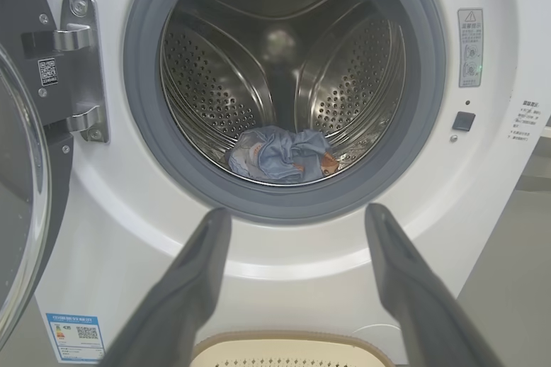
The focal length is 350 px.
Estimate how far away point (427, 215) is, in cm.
44.4
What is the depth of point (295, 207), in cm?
43.2
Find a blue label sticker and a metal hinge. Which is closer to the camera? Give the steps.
Blue label sticker: at (72, 328), depth ≈ 46.2 cm
Metal hinge: at (66, 46), depth ≈ 28.2 cm
Compare the depths: 28.2 < 46.2
Closer: metal hinge
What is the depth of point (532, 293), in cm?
84.9
